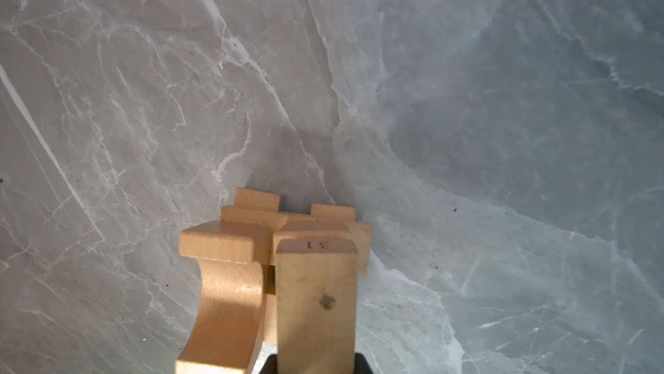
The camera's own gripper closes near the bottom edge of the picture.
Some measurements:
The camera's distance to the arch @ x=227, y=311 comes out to 118 millimetres.
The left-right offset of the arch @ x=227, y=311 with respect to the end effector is 39 millimetres left.
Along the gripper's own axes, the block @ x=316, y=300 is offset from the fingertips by 1 millimetre right, 31 millimetres up and 1 millimetre back.
